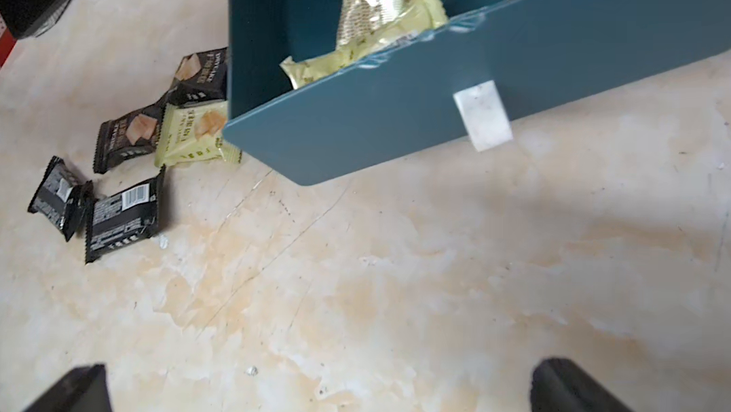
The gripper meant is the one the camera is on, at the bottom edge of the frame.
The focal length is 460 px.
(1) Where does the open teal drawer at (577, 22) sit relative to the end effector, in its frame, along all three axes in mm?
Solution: Measured from the fingertips in the gripper frame, the open teal drawer at (577, 22) lies 83 mm right, 54 mm up and 85 mm forward.
